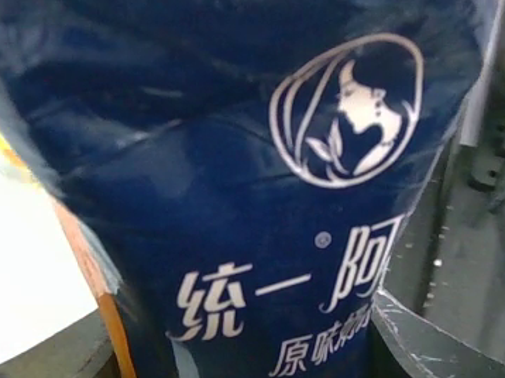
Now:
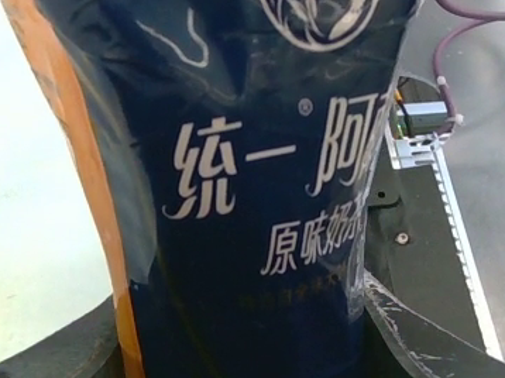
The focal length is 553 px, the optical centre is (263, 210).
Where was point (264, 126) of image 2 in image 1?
moved
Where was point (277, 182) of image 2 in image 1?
moved
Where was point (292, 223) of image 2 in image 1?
moved
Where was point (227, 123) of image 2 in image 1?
moved
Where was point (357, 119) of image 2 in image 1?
moved
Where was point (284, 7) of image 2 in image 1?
moved
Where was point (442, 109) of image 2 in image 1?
out of view
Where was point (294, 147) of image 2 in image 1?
moved
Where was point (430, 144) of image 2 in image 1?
out of view
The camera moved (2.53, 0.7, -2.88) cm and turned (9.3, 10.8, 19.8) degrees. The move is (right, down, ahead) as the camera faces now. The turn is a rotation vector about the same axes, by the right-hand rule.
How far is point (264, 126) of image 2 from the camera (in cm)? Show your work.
Match in image 1: it moved, so can't triangulate
Depth ≈ 6.7 cm
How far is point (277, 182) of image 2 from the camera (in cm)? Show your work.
Match in image 1: it moved, so can't triangulate
Depth ≈ 7.2 cm
